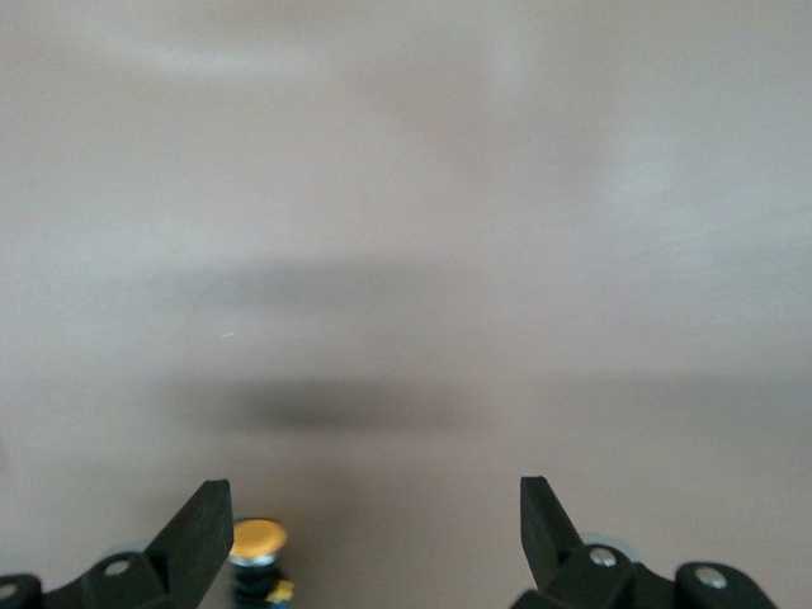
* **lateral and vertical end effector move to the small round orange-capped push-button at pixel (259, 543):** Left by 8.8 cm; down by 11.7 cm
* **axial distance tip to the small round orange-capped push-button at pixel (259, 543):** 15.1 cm
